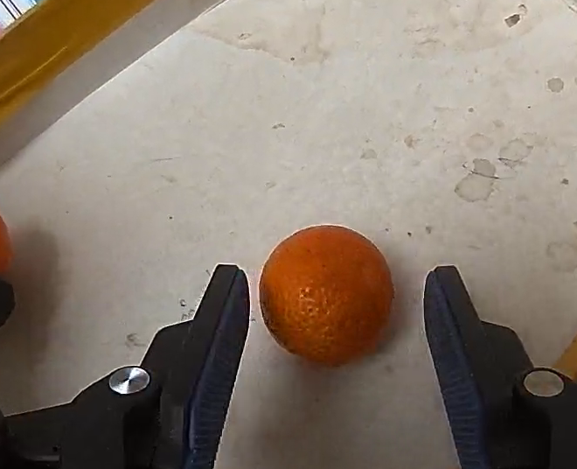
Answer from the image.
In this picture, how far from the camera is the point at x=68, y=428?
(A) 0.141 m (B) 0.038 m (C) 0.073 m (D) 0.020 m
(C)
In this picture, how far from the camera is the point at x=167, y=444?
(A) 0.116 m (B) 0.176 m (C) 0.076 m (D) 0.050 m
(C)
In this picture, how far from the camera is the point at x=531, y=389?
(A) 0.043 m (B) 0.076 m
(B)
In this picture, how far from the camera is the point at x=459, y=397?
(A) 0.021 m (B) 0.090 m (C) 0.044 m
(B)
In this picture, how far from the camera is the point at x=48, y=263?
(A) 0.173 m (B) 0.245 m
(A)
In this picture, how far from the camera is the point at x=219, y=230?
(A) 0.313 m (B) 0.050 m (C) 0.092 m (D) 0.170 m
(D)
